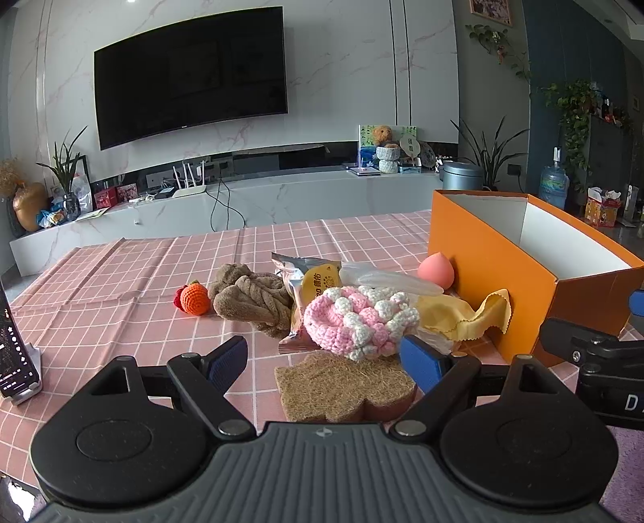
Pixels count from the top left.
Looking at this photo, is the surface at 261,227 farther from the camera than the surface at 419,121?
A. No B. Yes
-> A
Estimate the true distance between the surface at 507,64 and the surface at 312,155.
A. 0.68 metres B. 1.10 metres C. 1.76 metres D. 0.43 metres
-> C
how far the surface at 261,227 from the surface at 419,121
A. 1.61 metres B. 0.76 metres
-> A
